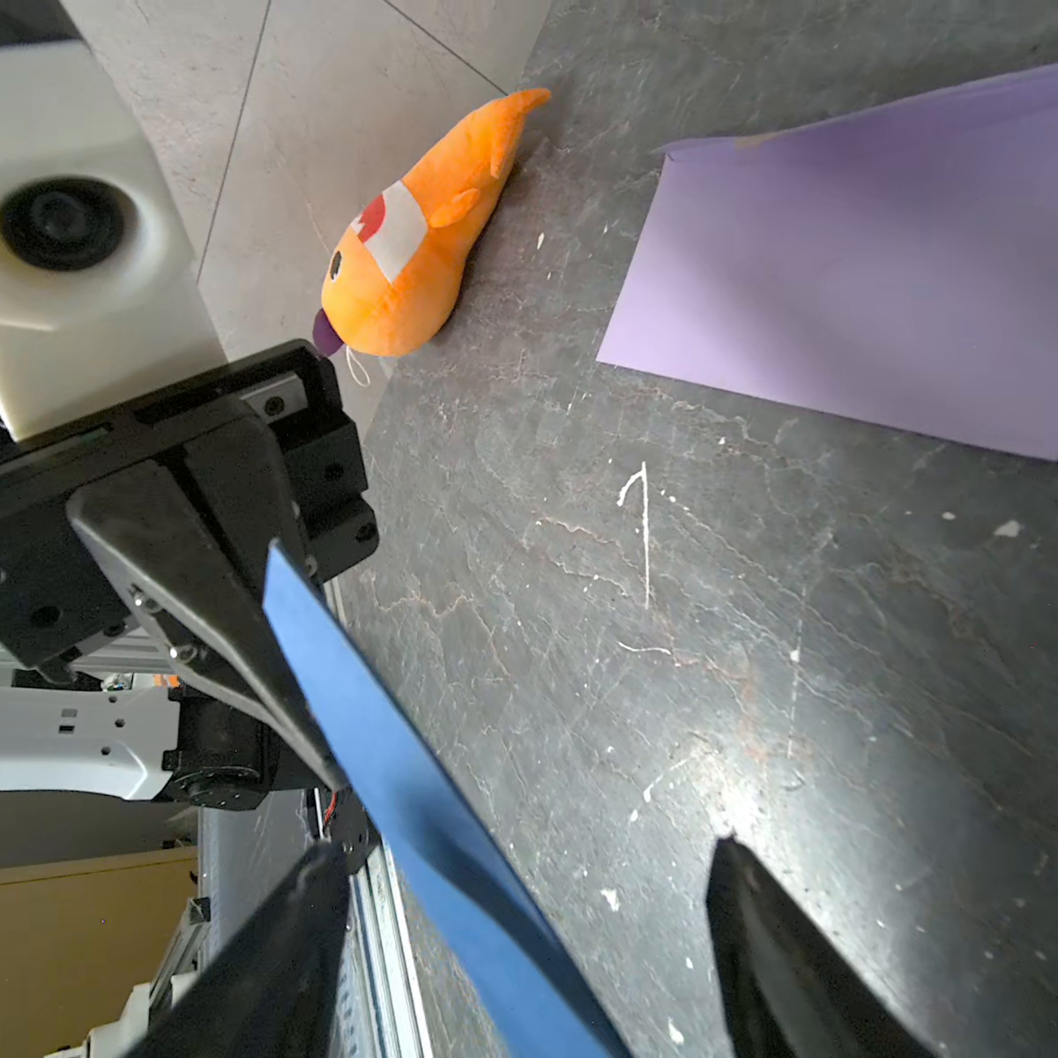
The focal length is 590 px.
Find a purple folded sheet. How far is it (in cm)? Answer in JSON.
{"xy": [909, 276], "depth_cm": 21.3}
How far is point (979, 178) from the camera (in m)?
0.200
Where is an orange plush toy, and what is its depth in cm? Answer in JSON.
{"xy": [426, 237], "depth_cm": 44.2}
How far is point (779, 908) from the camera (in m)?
0.077
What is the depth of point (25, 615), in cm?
14.1
